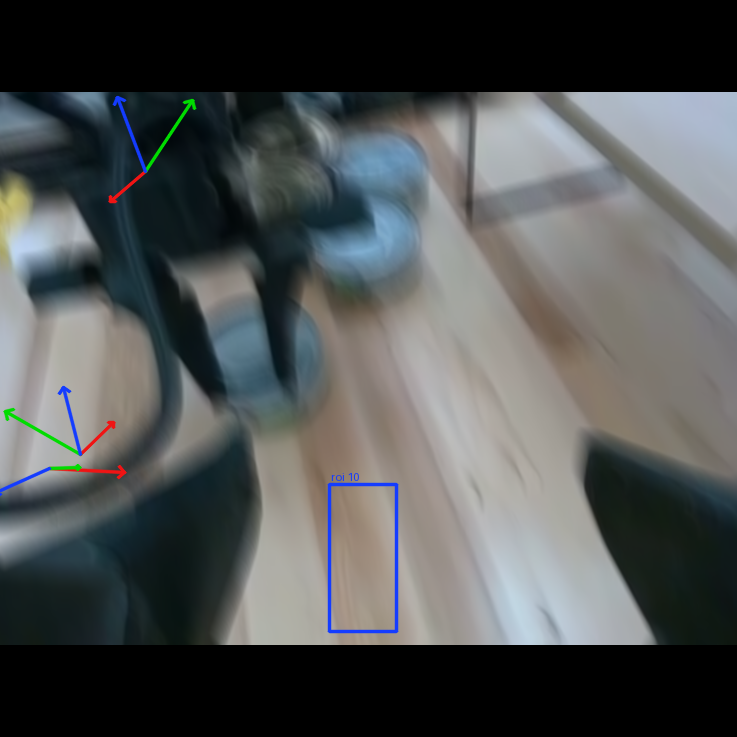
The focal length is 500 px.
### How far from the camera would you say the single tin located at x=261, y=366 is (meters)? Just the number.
0.318

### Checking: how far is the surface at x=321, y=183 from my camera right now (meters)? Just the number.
0.423

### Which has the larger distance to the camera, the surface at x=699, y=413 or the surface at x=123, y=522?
surface at x=699, y=413

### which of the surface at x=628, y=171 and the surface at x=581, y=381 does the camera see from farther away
surface at x=581, y=381

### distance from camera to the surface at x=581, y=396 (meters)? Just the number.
0.314

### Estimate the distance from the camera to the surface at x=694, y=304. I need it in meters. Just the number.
0.351

